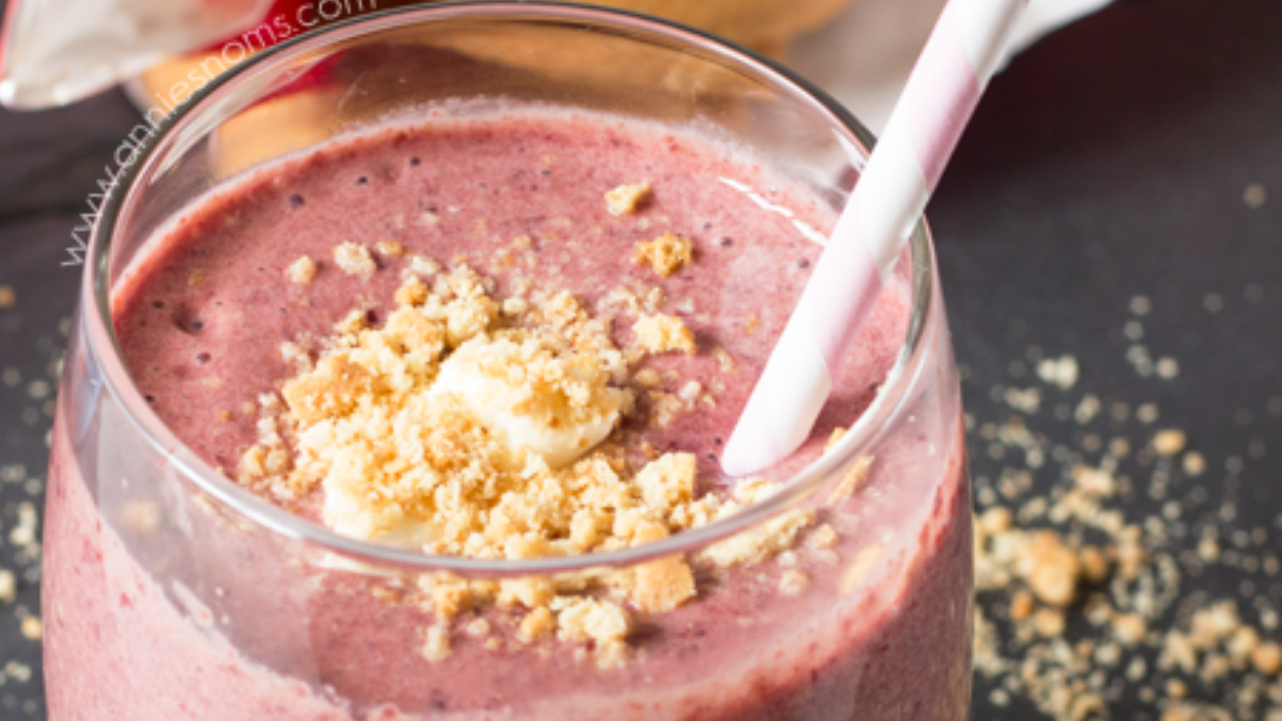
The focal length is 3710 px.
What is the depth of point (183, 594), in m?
0.288
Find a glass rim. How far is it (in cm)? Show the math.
Pixel: (414, 557)
Endpoints: (89, 275), (927, 309)
Span in the image = √((927 - 89)² + (309 - 275)²) = 839 px
Actual span ≈ 6.6 cm
Depth = focal length × actual span / span in the image = 3710 × 6.6 / 839 = 29.2 cm
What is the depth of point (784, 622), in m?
0.284
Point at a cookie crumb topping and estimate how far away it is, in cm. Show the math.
Pixel: (511, 451)
Endpoints: (289, 377), (801, 577)
Span in the image = √((801 - 289)² + (577 - 377)²) = 550 px
Actual span ≈ 4.4 cm
Depth = focal length × actual span / span in the image = 3710 × 4.4 / 550 = 29.7 cm
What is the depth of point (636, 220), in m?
0.319
